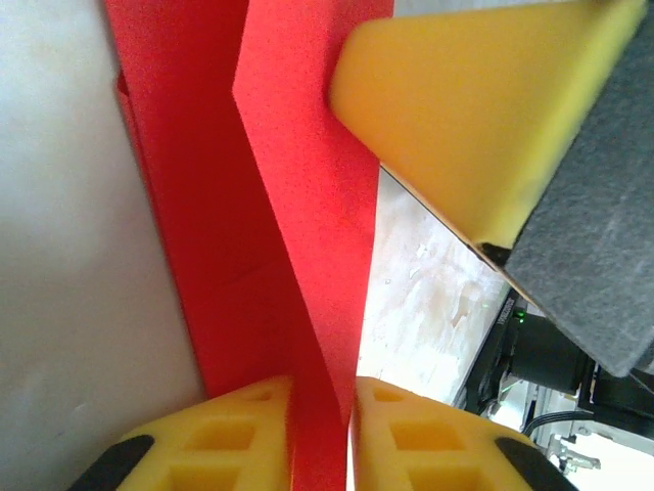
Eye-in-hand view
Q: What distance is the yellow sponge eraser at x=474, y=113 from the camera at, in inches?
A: 2.1
